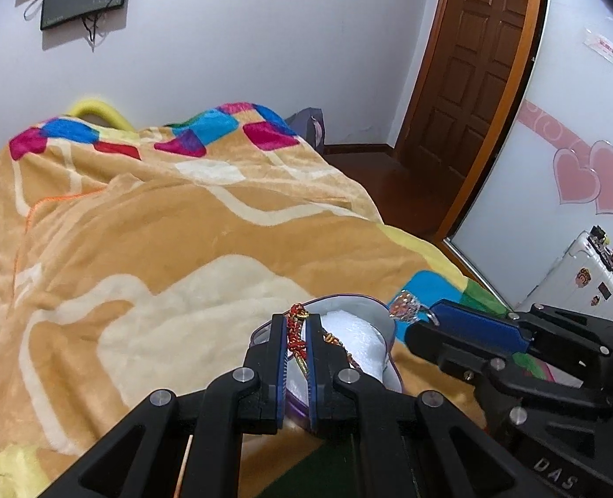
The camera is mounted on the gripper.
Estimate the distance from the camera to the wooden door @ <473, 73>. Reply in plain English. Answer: Somewhere near 119.1 centimeters.
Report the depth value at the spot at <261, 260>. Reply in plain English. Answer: 23.5 centimeters or so.
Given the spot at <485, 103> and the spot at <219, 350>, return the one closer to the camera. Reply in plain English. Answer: It looks like the spot at <219, 350> is nearer.
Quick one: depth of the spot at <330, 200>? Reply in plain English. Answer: It's 46.5 centimeters away.
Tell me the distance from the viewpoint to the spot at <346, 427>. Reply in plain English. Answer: I'd say 6.4 centimeters.
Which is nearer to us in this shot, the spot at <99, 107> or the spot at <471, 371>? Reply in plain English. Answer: Should be the spot at <471, 371>.
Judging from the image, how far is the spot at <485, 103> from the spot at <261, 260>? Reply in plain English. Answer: Roughly 175.9 centimeters.
